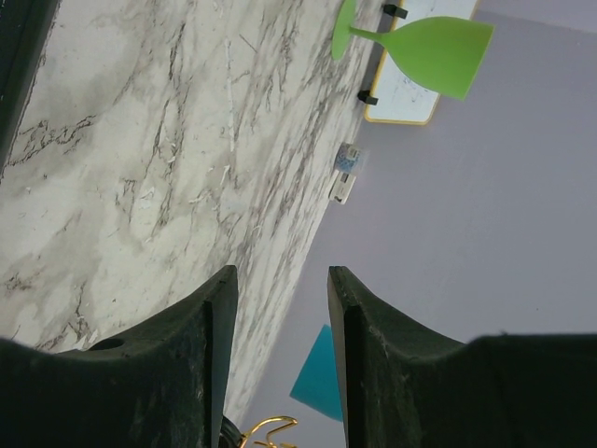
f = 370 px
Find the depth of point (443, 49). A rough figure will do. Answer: 39 cm
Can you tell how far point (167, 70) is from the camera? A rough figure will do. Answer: 20 cm
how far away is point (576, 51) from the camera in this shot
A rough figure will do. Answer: 75 cm
